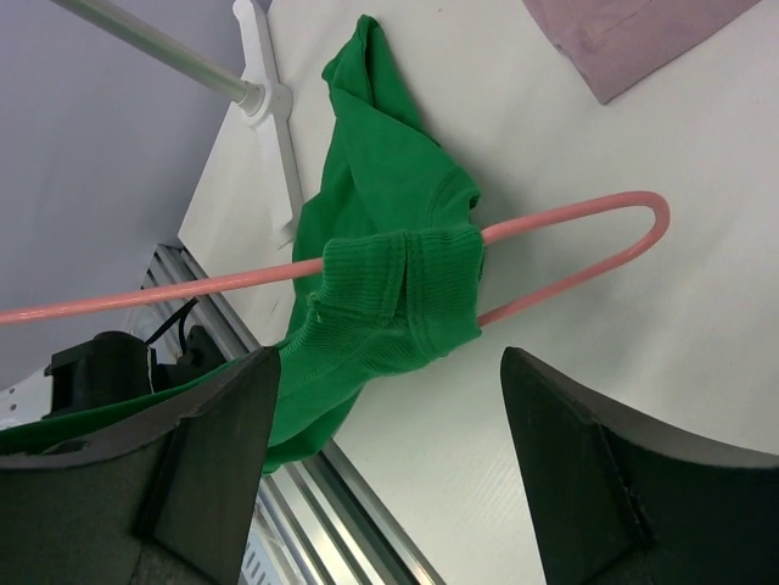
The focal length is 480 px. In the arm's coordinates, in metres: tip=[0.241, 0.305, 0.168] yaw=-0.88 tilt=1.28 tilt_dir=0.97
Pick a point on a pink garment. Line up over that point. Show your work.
Pink garment: at (615, 42)
Going straight down, the gripper lands at: (584, 395)
Error right in the image ≈ 0.051 m
Error up in the image ≈ 0.193 m
Image right, in the arm's axes = (cos(yaw), sin(yaw)) = (cos(-0.88), sin(-0.88)) = (0.637, -0.771)
Image up, in the arm's axes = (-sin(yaw), cos(yaw)) = (0.771, 0.637)
Move = error right × image right + error up × image up = 0.051 × (0.637, -0.771) + 0.193 × (0.771, 0.637) = (0.181, 0.084) m
Goal = tip + move = (0.241, 0.305) + (0.181, 0.084) = (0.422, 0.389) m
Length of the move = √(0.181² + 0.084²) = 0.200 m
Lined up to begin with (within 0.02 m)? 0.200 ≥ 0.02, so no
